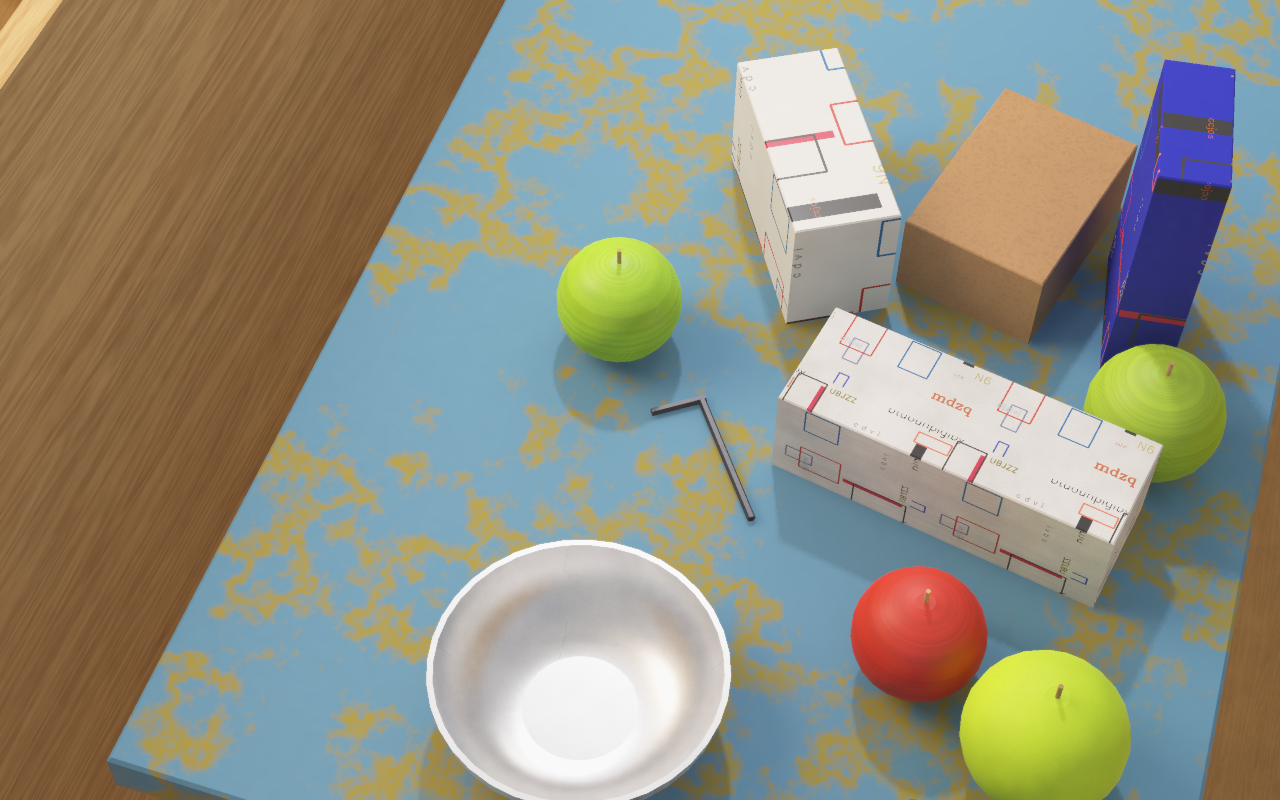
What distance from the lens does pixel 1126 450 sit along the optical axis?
1101mm

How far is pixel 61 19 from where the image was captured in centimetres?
112.6

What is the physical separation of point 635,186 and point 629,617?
0.310 metres

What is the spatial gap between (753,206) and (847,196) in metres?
0.098

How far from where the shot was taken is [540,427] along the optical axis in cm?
118.5

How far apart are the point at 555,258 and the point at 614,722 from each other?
12.23 inches

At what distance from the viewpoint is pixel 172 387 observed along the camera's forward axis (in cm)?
139.7

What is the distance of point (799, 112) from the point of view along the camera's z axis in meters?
1.216

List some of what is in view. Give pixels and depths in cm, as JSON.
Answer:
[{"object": "hex key", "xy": [718, 443], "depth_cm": 117.4}]

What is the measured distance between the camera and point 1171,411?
3.656ft

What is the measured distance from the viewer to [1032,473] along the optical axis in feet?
3.584

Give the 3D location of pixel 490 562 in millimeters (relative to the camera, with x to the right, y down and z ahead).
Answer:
(-80, 87, 1132)

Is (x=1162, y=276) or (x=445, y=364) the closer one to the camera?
(x=1162, y=276)

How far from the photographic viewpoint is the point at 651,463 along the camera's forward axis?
1.171 metres

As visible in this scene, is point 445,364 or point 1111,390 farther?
point 445,364

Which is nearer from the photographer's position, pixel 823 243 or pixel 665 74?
pixel 823 243

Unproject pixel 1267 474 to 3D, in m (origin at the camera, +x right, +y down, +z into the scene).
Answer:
(0.648, 0.077, 2.194)

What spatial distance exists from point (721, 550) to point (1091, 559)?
194mm
